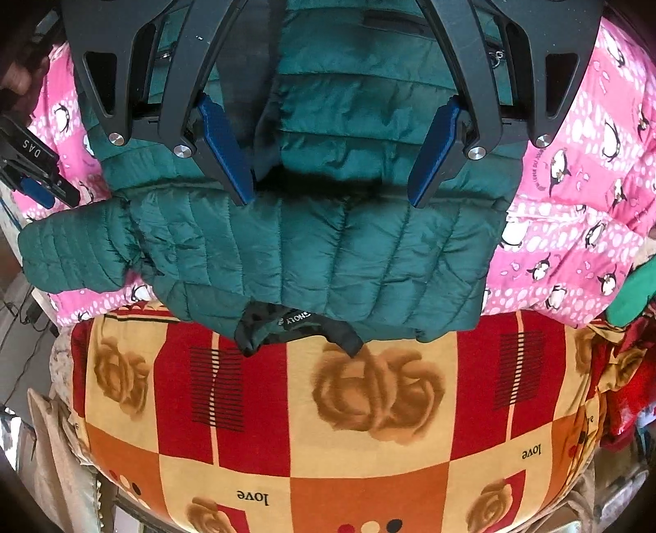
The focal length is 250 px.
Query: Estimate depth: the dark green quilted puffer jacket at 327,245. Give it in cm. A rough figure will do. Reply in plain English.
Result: Approximately 21 cm.
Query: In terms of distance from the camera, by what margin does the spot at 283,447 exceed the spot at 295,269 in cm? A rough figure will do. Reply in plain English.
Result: By about 7 cm.
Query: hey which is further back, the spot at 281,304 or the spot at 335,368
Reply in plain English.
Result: The spot at 335,368, by depth.
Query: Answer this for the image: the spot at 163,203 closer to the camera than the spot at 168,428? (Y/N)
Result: Y.
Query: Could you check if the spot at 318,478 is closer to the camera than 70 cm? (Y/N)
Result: Y.
